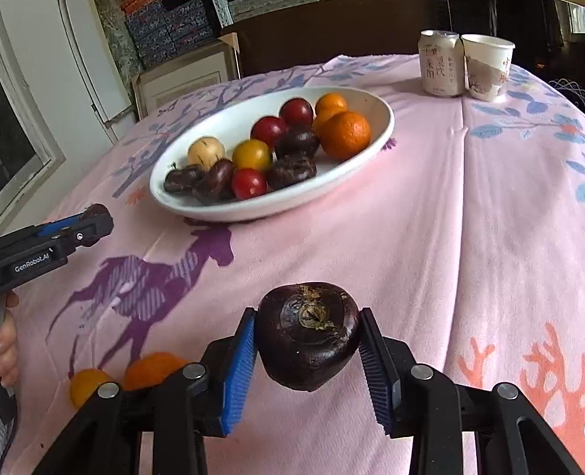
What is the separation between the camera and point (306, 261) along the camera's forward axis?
20.1cm

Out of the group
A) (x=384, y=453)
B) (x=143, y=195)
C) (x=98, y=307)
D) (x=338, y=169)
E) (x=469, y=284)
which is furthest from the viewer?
(x=143, y=195)

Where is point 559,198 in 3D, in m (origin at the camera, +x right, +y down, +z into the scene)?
(0.205, -0.032, 0.159)

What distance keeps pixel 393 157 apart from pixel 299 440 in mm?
239

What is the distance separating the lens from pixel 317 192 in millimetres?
213

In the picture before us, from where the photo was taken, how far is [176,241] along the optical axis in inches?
10.03

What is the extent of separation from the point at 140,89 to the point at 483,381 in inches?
66.74

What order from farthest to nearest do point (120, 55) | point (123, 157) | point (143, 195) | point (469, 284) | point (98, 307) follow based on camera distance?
point (120, 55), point (123, 157), point (143, 195), point (98, 307), point (469, 284)

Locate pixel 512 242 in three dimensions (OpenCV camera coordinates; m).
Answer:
(0.143, 0.003, 0.156)

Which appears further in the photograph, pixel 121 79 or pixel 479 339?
pixel 121 79

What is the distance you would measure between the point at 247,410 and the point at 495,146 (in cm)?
29.7

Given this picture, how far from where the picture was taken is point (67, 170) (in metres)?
1.08

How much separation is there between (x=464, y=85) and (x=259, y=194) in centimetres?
32.5

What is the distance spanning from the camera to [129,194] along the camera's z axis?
14.06 inches

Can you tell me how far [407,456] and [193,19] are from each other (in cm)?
161.3

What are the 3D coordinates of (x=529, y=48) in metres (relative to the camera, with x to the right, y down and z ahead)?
(1.852, -1.532, 1.412)

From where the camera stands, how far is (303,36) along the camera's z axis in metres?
0.99

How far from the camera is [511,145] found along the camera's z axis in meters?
0.22

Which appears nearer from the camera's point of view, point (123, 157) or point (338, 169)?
point (338, 169)

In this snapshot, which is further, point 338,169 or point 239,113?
point 239,113

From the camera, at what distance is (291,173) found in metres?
0.23

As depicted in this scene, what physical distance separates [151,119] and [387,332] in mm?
694

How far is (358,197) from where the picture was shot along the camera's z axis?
232mm
